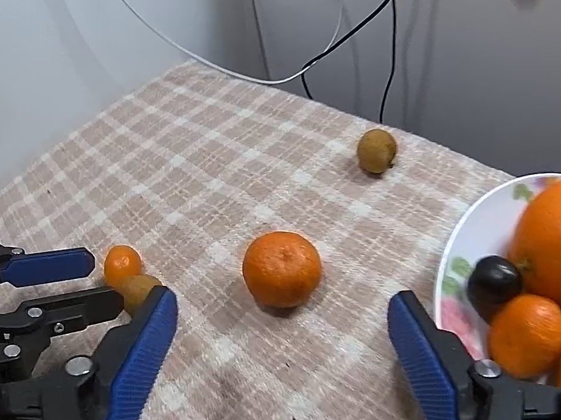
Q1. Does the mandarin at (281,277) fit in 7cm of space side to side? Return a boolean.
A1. True

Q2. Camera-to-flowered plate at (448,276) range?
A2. 14.9cm

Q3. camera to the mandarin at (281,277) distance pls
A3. 16.8cm

